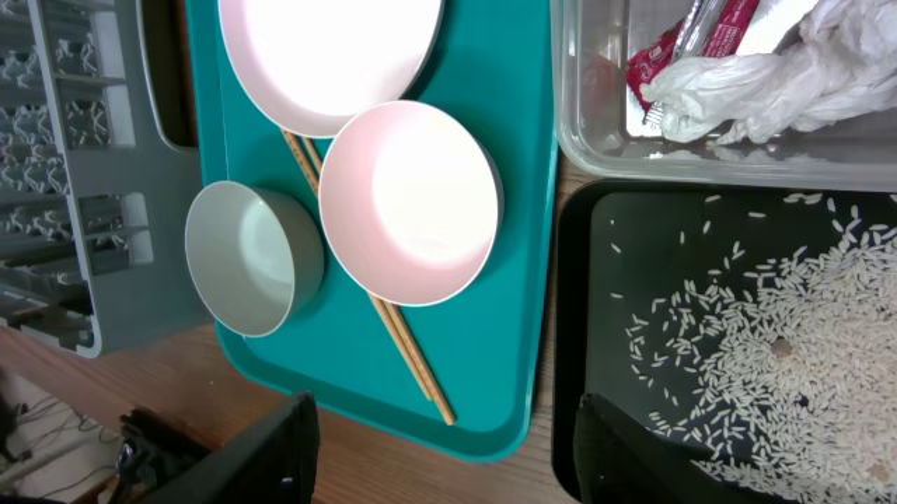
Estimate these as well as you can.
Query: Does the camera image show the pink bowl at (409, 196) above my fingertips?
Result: yes
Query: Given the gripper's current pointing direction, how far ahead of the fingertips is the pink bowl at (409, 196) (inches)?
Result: approximately 8.7 inches
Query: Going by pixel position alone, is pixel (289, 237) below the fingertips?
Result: no
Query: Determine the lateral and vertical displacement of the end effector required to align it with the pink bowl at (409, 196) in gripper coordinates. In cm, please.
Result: left by 2.5 centimeters, then down by 2.3 centimeters
